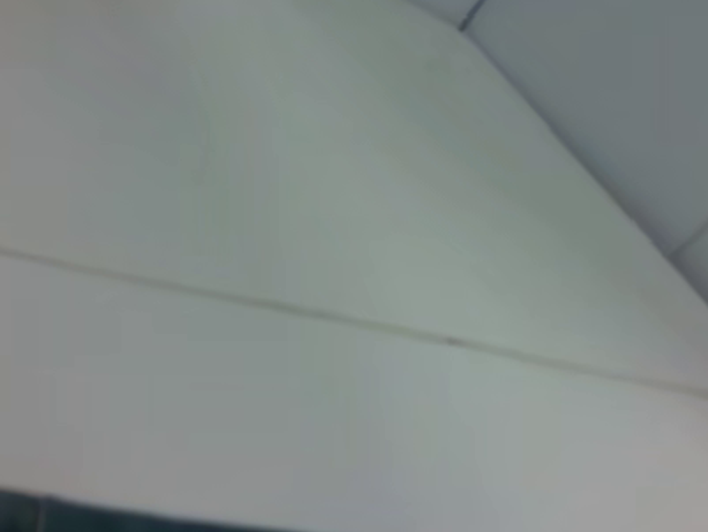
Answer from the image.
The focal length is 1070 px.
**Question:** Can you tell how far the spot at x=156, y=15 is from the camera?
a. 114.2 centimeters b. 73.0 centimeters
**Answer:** b.

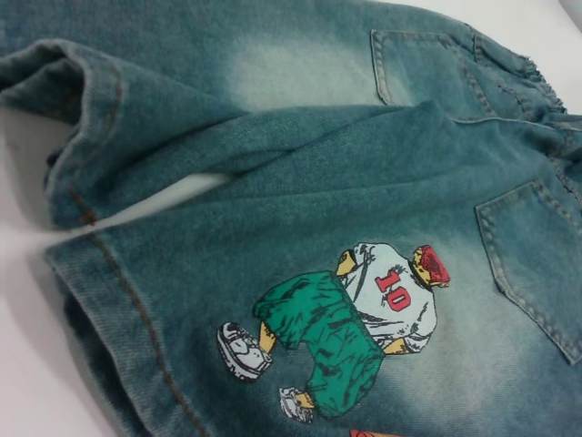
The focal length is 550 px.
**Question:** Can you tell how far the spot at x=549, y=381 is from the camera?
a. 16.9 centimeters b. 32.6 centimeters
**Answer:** b.

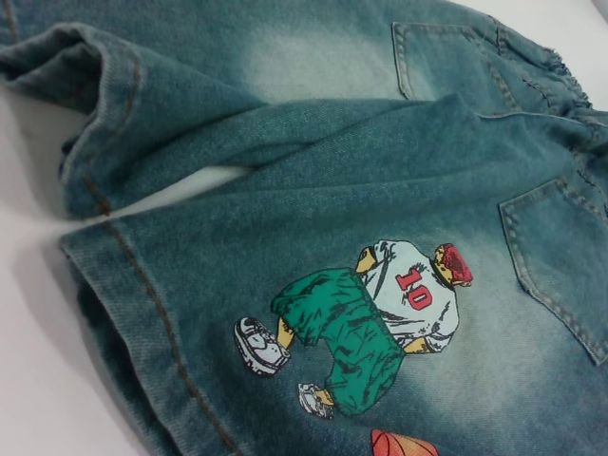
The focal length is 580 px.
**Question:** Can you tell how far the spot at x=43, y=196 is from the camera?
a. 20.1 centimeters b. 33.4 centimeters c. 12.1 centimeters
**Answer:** a.

